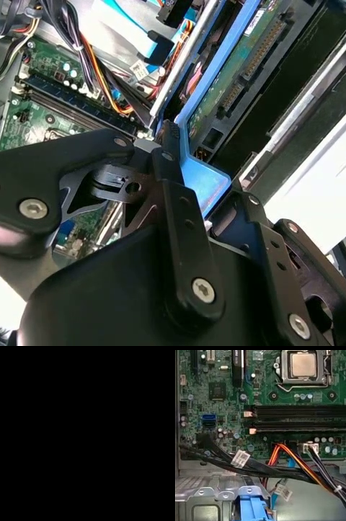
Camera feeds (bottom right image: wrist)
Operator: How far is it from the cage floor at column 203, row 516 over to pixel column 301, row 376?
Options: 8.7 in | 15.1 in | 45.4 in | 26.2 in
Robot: 8.7 in
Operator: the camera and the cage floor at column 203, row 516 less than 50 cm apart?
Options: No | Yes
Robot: Yes
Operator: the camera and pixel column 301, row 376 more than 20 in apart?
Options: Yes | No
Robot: No
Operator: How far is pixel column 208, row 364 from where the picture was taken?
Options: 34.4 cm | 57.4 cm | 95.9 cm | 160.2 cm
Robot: 34.4 cm
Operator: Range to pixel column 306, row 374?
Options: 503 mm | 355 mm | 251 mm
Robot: 355 mm
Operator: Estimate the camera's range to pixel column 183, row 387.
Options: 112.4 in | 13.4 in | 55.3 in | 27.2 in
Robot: 13.4 in
